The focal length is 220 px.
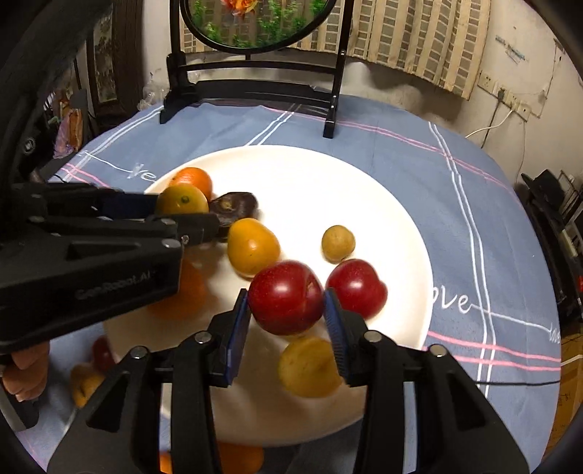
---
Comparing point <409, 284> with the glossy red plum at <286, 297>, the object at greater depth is point <409, 284>.
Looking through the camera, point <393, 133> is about 34.0 centimeters away.
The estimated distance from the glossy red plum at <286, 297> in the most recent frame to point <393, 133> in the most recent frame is 37.5 centimeters.
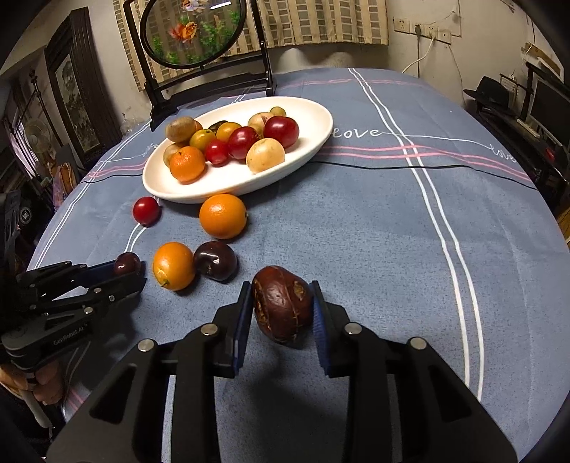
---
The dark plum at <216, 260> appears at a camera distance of 14.3 centimeters.
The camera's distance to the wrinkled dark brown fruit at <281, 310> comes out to 9.4 centimeters.
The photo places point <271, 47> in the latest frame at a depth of 75.2 centimeters.
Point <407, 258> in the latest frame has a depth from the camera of 14.0 centimeters.
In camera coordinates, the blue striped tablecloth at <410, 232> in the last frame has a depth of 15.3 centimeters.
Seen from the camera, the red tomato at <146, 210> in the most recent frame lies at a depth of 20.4 centimeters.
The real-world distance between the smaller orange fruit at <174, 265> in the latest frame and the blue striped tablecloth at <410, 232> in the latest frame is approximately 17.9 centimeters.
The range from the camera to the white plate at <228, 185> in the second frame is 17.3 centimeters.
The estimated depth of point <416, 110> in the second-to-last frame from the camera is 75.9 centimeters.
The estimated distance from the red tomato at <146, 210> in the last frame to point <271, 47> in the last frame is 100.7 centimeters.
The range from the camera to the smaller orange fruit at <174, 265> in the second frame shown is 13.9 centimeters.
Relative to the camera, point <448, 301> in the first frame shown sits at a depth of 15.6 centimeters.
